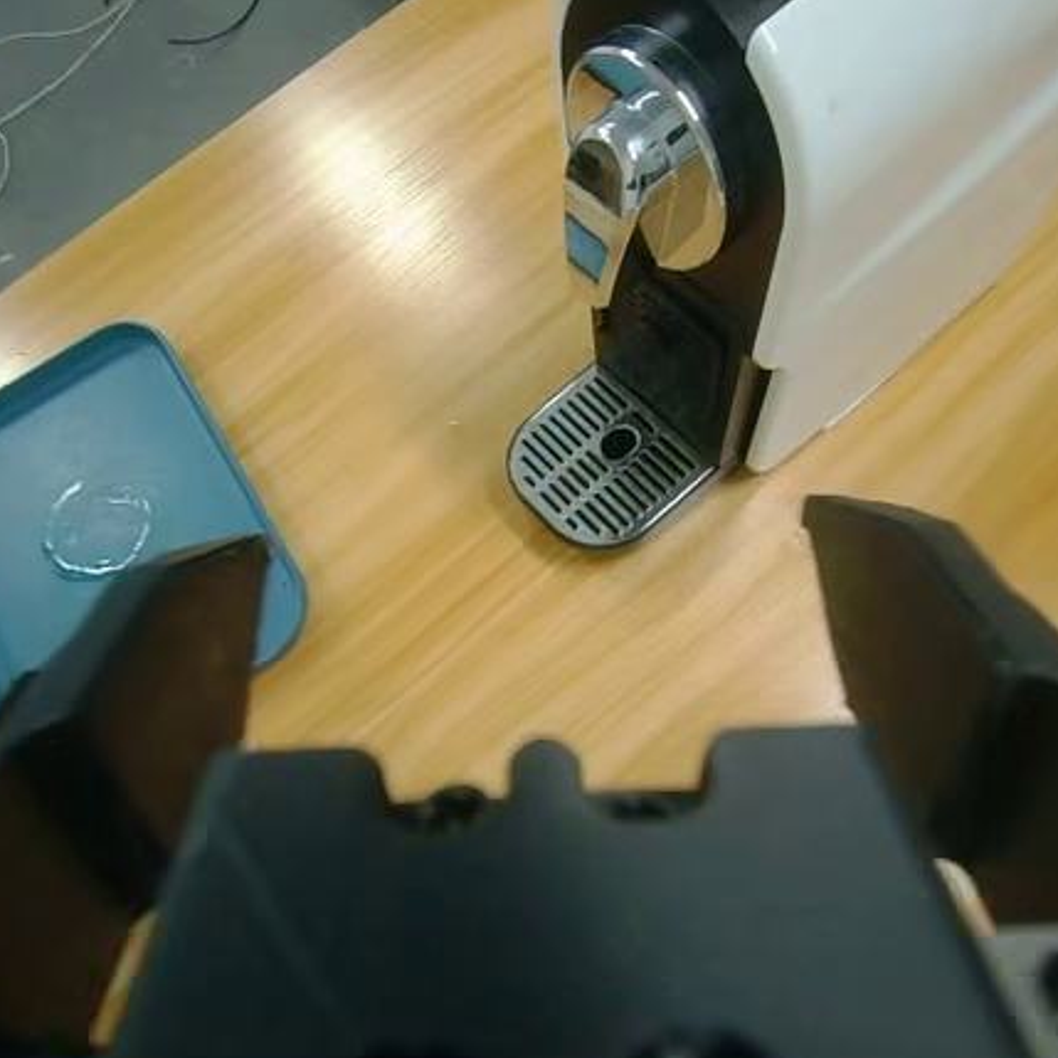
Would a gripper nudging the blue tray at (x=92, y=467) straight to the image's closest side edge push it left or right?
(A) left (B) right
(A) left
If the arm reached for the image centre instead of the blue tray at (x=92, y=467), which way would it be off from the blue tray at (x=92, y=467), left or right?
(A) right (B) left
(A) right
